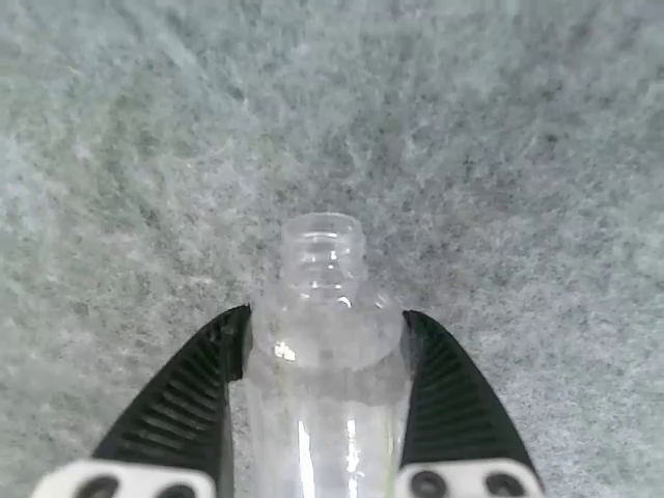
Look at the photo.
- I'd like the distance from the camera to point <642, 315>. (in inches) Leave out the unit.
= 5.0
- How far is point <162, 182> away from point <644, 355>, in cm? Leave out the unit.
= 14.1
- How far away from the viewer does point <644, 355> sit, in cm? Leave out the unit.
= 13.3
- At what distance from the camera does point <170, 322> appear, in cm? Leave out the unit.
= 13.3
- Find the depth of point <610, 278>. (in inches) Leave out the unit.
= 4.9
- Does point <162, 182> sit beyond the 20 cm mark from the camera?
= No.
